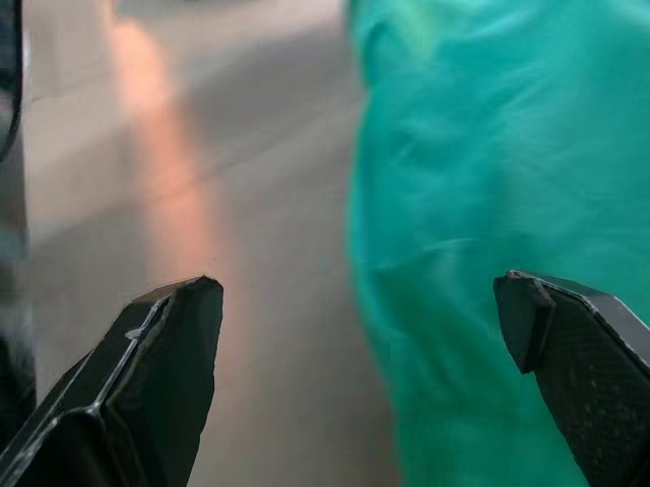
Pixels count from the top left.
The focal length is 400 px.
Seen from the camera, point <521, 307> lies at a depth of 8.9 centimetres.
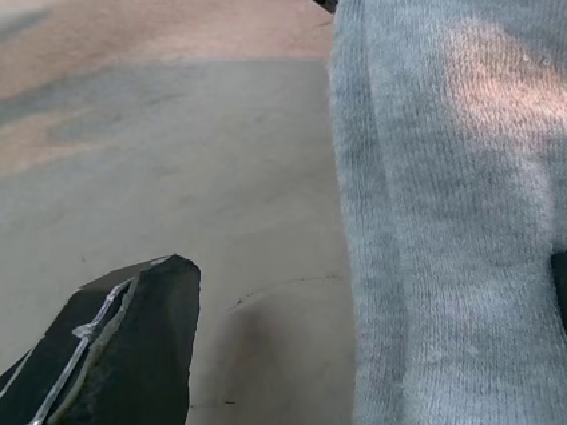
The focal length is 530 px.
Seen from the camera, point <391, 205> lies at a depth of 9.9 centimetres.
